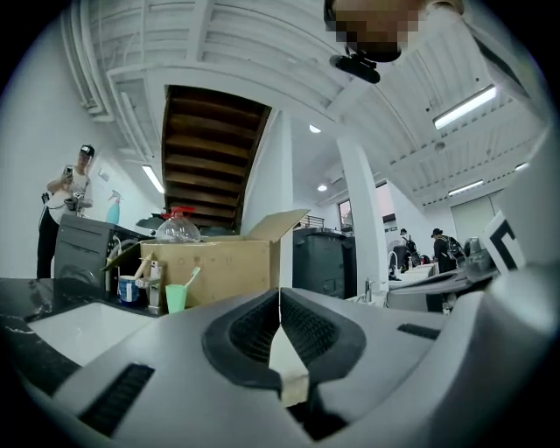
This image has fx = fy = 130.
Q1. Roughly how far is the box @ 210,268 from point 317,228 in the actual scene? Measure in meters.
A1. 0.845

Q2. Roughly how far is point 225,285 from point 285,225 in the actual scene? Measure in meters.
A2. 0.387

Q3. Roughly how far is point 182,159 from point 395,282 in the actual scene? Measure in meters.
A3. 3.068

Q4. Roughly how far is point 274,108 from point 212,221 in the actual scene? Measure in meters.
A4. 2.170

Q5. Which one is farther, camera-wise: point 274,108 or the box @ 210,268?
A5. point 274,108

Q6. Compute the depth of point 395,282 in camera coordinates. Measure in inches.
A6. 41.8

